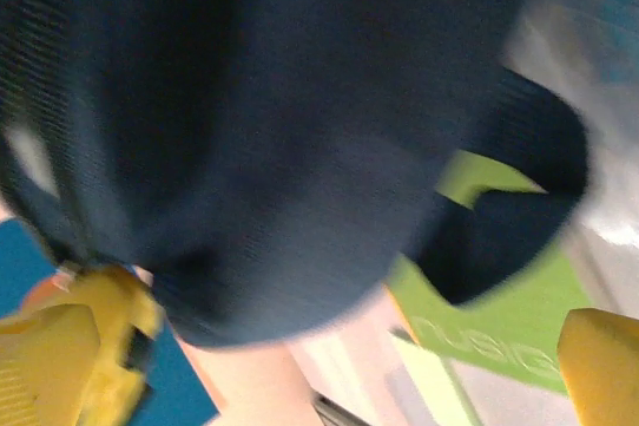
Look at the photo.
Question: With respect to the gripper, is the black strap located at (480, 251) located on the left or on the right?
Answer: right

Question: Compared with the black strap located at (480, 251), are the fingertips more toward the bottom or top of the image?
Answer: Bottom

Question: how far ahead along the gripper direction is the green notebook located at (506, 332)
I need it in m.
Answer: 0.08

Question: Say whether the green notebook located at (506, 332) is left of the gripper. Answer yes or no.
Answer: No

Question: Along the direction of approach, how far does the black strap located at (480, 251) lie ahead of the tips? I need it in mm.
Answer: 22

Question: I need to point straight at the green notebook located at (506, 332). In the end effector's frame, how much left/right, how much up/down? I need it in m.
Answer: 0.08 to the right, then 0.08 down

